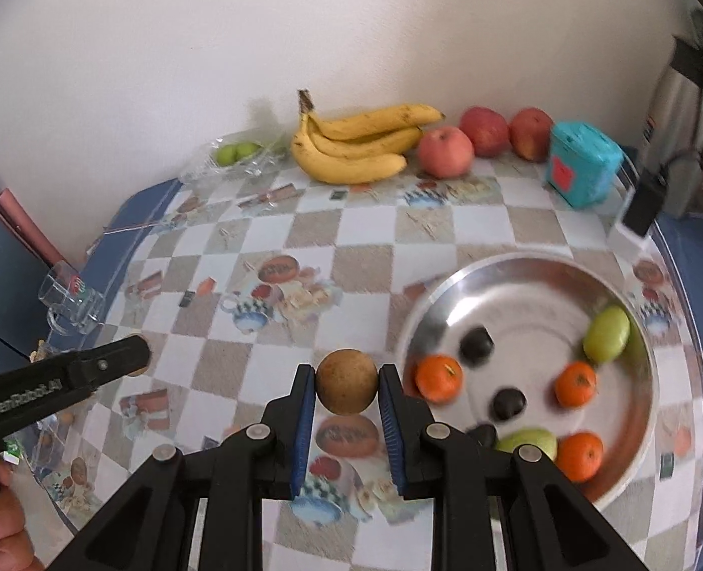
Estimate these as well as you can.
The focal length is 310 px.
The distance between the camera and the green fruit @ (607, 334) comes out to 183 millimeters.
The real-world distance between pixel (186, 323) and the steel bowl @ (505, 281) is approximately 356 millimeters.
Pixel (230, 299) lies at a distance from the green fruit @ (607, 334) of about 383 millimeters.
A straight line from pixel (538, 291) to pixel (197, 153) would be 613 millimeters long.
